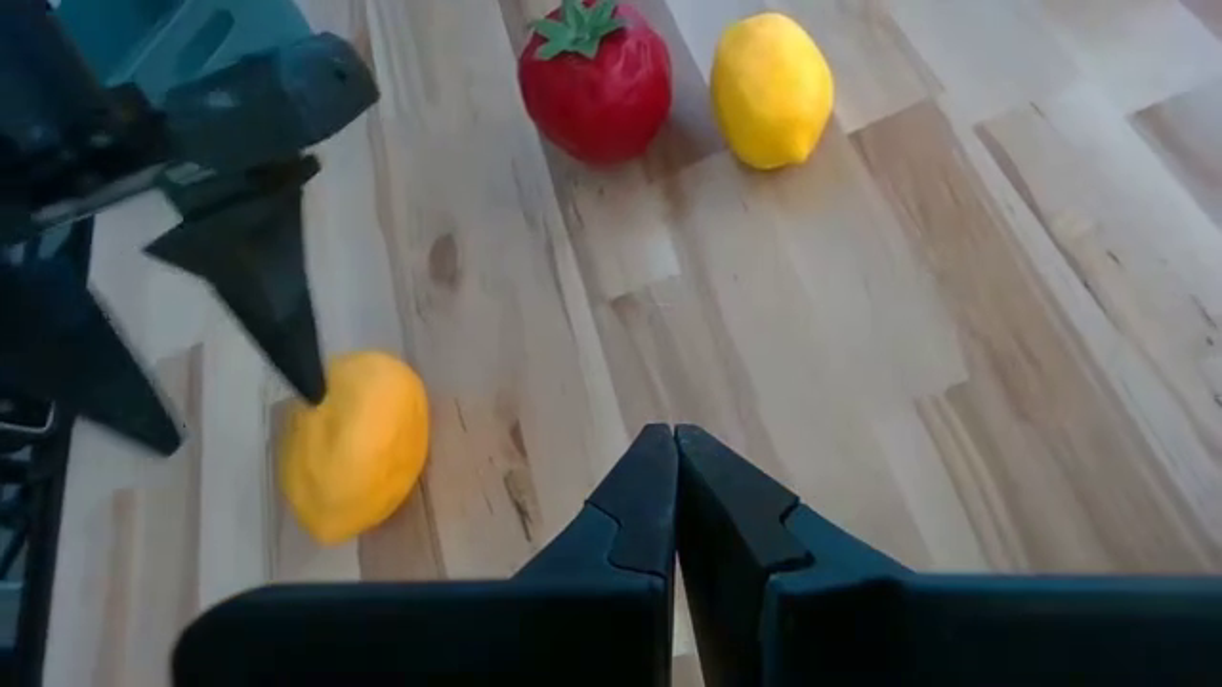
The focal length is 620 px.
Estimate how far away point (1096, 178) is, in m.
0.230
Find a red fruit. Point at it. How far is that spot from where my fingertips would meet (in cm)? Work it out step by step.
Where the fingertips would meet: pixel (682, 451), depth: about 10.9 cm
Red fruit: pixel (596, 77), depth: about 24.4 cm
Forward = object depth - fingertip depth = 24.4 - 10.9 = 13.5 cm
Right of the fingertips: about -2.1 cm
Down from the fingertips: about -12.4 cm
Total distance = sqrt(forward^2 + right^2 + down^2) = sqrt(13.5^2 + (-2.1)^2 + (-12.4)^2) = 18.5 cm
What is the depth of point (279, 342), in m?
0.192
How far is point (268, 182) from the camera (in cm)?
16.7
